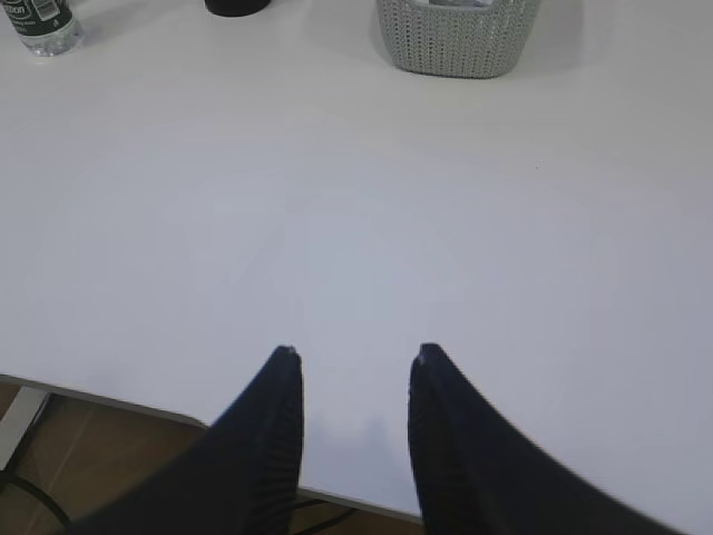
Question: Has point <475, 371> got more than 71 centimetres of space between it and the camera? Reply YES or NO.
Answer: NO.

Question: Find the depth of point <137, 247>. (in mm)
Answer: 422 millimetres.

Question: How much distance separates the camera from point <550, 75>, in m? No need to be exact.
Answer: 0.52 metres.

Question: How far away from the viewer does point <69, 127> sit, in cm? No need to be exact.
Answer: 51 centimetres.

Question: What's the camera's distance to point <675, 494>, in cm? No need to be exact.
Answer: 29 centimetres.

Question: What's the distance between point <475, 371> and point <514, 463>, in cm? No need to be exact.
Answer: 28 centimetres.

